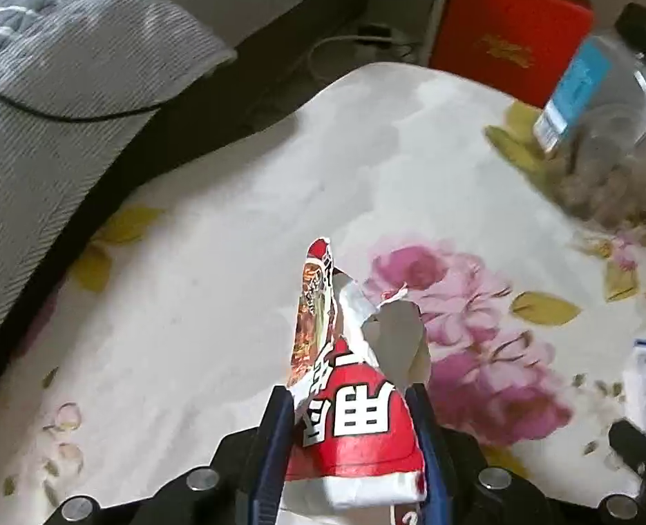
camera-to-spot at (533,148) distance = 31.1 cm
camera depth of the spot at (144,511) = 7.0 cm
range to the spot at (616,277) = 25.9 cm
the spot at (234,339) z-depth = 22.6 cm
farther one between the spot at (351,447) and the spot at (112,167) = the spot at (112,167)
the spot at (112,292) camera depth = 23.7 cm
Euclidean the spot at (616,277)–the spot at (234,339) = 26.7 cm
